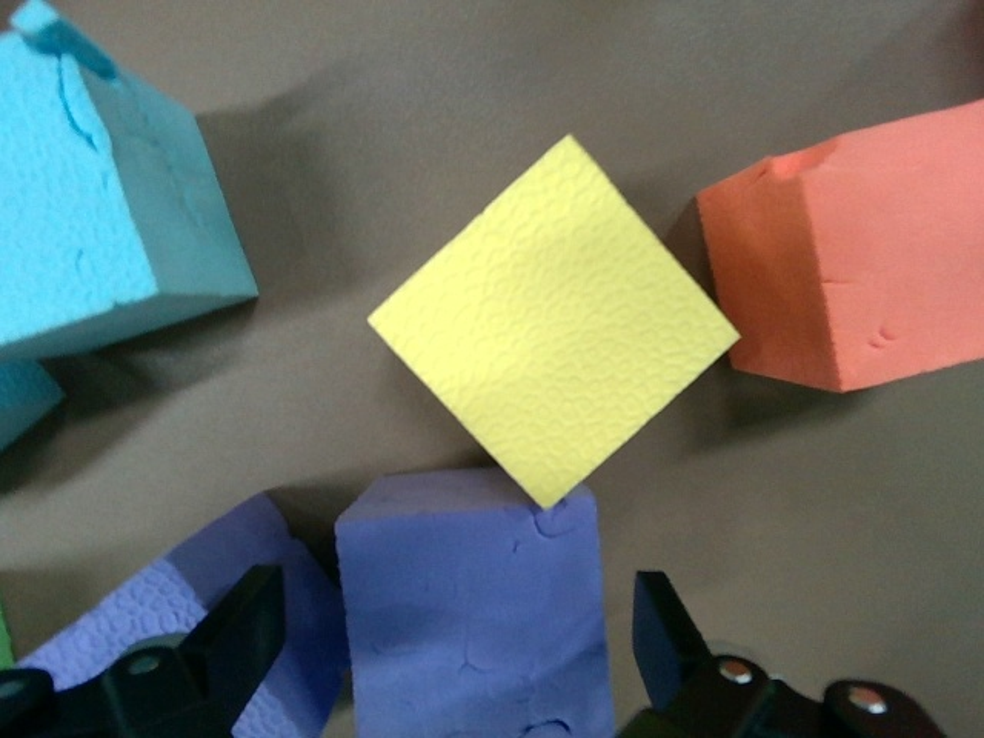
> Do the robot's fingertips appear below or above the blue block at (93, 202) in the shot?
In the shot, the robot's fingertips are below the blue block at (93, 202).
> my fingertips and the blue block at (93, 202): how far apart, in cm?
Approximately 13.0 centimeters.
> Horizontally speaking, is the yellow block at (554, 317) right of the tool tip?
Yes.
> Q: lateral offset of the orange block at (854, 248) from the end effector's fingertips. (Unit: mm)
Approximately 92 millimeters right.
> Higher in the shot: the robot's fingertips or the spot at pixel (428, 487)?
The spot at pixel (428, 487) is higher in the shot.
